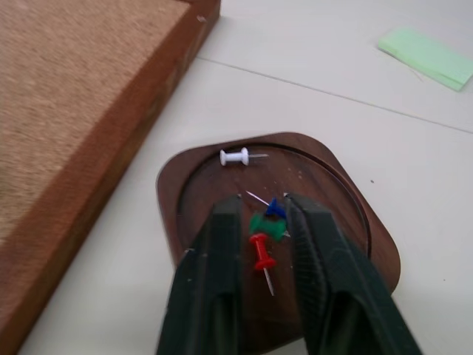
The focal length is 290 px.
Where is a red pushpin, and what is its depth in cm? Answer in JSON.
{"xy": [264, 262], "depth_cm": 10.9}
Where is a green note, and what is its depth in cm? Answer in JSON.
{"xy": [424, 55], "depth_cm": 26.5}
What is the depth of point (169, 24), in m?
0.201
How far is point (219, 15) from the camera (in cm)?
24.2
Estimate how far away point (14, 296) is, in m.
0.087
